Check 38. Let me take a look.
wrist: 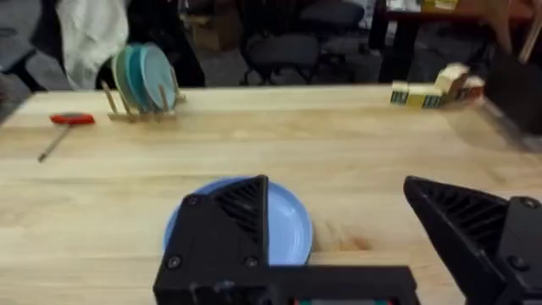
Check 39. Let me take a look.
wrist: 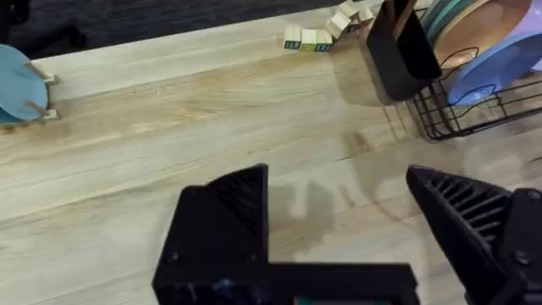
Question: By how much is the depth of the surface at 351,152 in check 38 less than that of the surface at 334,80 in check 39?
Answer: 10.5 cm

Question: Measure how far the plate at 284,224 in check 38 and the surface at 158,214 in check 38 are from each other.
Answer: About 17.2 cm

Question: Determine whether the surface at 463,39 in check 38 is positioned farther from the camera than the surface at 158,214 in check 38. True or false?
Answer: True

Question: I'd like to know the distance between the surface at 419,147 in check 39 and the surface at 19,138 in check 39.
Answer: About 72.6 cm

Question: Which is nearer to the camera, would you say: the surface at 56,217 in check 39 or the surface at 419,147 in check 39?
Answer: The surface at 56,217 in check 39

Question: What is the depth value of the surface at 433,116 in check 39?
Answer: About 61.9 cm

